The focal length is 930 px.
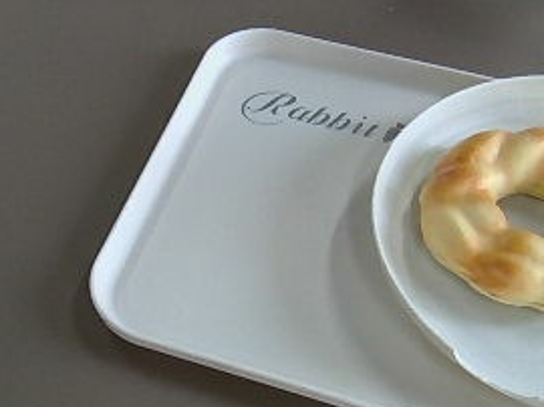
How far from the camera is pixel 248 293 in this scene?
43.9 centimetres

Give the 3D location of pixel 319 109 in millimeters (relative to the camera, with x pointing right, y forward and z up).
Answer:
(25, 522, 50)

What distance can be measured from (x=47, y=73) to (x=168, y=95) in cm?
7.2

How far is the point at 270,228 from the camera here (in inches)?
18.34

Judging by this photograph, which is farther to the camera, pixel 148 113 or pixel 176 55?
pixel 176 55

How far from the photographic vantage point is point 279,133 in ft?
1.670

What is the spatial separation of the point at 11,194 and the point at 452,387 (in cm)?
23.6

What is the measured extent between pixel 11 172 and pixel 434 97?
0.767 feet

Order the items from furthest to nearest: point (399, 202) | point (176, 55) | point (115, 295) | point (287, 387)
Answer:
point (176, 55), point (399, 202), point (115, 295), point (287, 387)

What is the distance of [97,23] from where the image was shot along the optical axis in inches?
22.13

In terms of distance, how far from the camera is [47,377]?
0.402 metres

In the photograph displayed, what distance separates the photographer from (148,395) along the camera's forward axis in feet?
1.314

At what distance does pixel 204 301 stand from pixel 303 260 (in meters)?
0.053

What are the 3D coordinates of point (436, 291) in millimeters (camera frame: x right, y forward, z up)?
(75, 442, -41)

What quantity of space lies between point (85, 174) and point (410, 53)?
0.667 ft

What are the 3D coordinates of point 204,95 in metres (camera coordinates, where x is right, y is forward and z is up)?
(-0.038, 0.521, 0.059)

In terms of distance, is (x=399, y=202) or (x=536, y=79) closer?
(x=399, y=202)

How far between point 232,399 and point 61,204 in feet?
0.460

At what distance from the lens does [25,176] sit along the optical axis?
1.573 feet

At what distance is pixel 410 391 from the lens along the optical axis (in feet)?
1.345

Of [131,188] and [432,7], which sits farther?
[432,7]

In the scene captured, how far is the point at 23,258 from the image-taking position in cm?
44.4

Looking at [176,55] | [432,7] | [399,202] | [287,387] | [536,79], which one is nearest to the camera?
[287,387]
